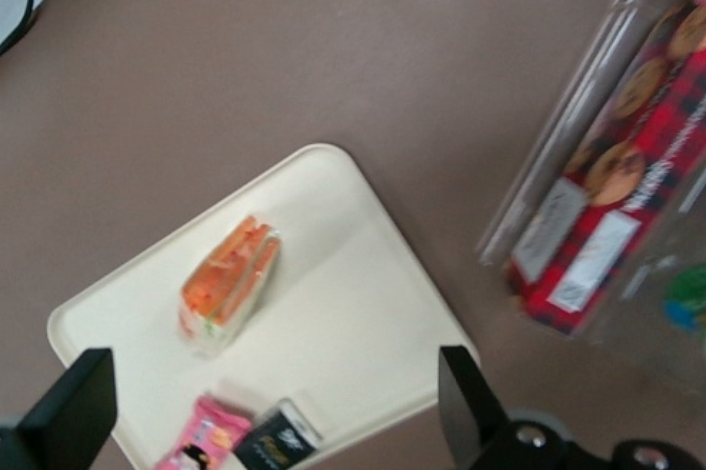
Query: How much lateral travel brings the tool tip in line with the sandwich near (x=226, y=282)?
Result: Left: 2.6 inches.
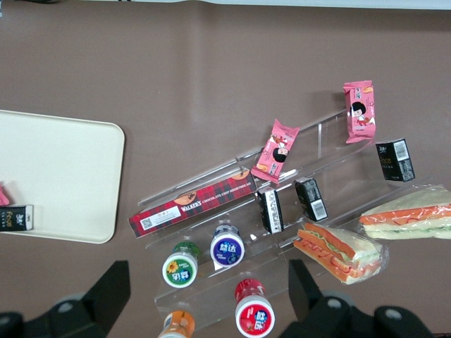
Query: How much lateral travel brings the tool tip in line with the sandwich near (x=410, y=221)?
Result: Right: 11.1 inches.
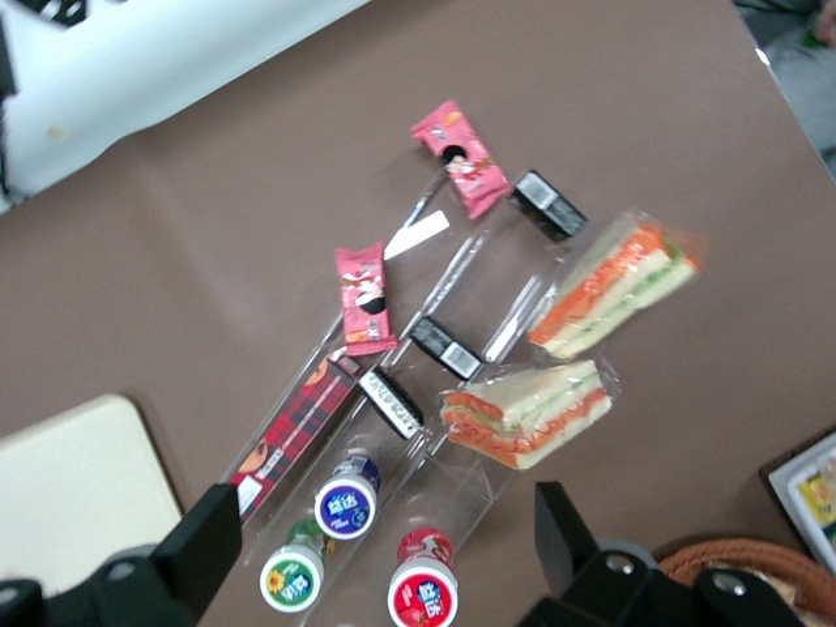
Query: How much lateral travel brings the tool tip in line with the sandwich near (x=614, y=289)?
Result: Right: 6.2 inches.
